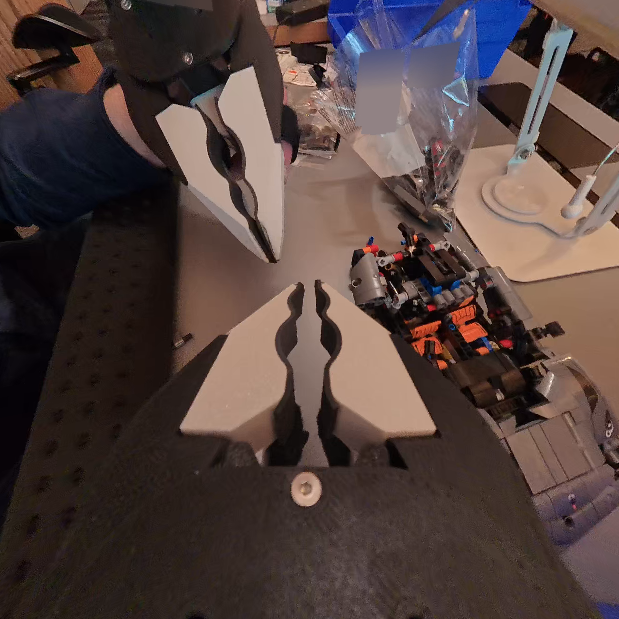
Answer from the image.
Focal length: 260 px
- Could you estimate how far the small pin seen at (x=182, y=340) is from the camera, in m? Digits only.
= 0.235
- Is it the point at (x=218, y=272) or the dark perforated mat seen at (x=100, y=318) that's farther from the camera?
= point at (x=218, y=272)
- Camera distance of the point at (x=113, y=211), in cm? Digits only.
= 29.6
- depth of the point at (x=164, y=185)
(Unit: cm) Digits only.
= 32.3
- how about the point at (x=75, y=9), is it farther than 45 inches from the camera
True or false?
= True.
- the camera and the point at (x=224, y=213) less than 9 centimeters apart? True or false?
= False.
